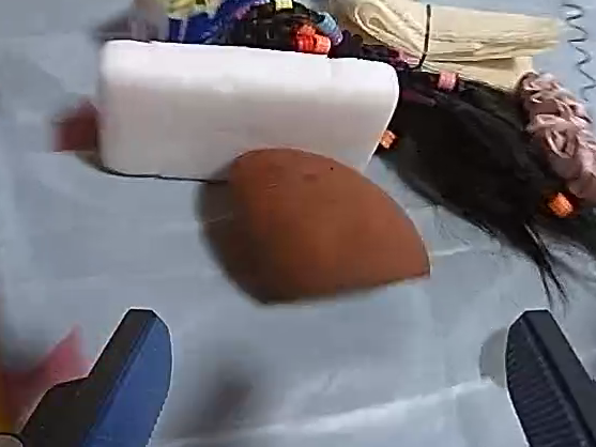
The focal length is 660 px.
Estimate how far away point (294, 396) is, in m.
0.202
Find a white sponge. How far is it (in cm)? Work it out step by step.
Location: (178, 108)
Edges: (99, 105), (386, 124)
Apparent size = √((386 − 99)² + (124 − 105)²) = 288 px
True size ≈ 9.4 cm
Distance = focal length × true size ÷ apparent size = 660 × 9.4 ÷ 288 = 21.5 cm
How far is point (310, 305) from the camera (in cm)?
22.3
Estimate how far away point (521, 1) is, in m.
0.348
